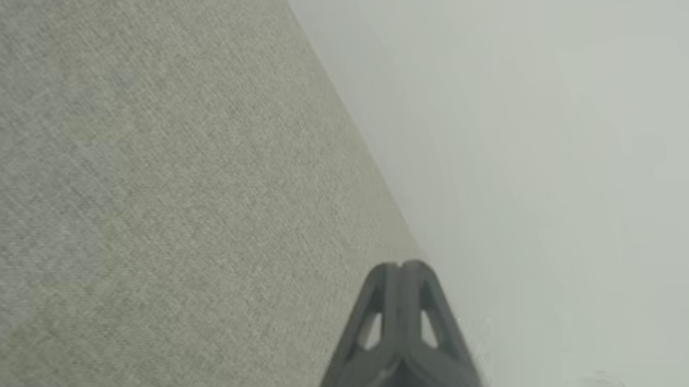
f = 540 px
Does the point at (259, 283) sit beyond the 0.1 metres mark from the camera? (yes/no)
Yes
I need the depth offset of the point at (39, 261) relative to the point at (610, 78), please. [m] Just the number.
-0.395
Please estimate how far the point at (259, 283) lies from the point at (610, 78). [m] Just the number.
0.487
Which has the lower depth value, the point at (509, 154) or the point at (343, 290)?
point at (343, 290)
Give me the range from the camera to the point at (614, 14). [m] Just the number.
0.526
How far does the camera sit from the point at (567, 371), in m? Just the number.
0.798
